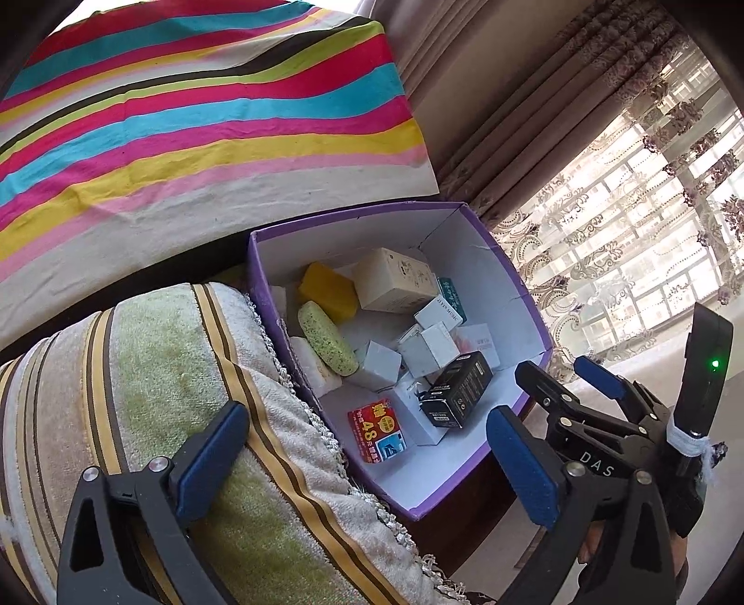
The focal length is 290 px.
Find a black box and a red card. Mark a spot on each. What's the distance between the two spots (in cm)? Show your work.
Black box: at (458, 389), depth ≈ 26.8 cm
Red card: at (377, 431), depth ≈ 26.6 cm
Gap in the image plane ≈ 9.0 cm
Depth gap = 26.8 − 26.6 = 0.2 cm
Straight-line distance = √(gap in the image plane² + depth gap²) = √(9.0² + 0.2²) = 9.0 cm
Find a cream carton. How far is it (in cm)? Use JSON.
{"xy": [395, 279], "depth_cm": 28.9}
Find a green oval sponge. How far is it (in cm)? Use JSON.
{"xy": [328, 338], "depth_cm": 24.3}
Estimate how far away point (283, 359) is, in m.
0.173
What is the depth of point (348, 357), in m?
0.248
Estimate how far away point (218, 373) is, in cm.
11.0
